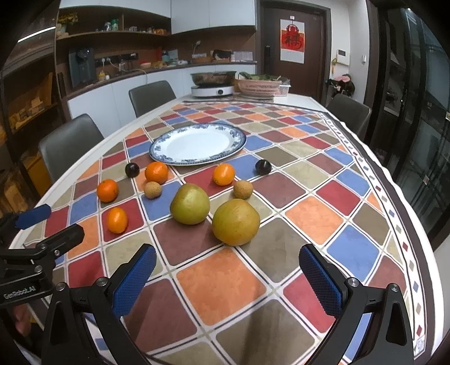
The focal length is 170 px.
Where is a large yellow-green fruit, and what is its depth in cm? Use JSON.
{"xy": [236, 221], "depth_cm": 16.5}
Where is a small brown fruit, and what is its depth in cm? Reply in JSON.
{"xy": [242, 189], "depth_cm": 23.0}
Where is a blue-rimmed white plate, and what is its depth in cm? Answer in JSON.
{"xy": [208, 142], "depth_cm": 38.1}
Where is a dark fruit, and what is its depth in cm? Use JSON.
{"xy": [263, 166], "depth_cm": 27.0}
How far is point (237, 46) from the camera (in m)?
1.60
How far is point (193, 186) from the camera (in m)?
0.20
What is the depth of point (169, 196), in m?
0.25
